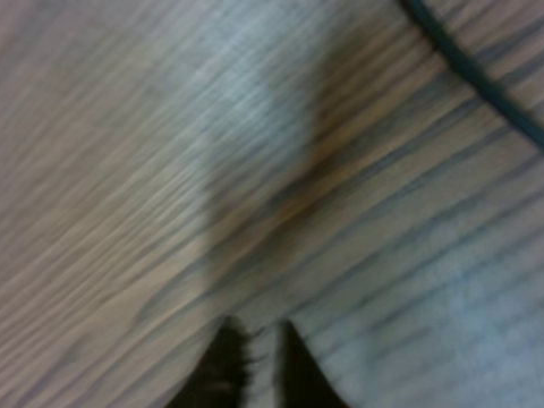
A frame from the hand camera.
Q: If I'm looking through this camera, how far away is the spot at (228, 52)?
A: 0.101 meters or so.
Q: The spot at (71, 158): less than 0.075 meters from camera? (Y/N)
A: N
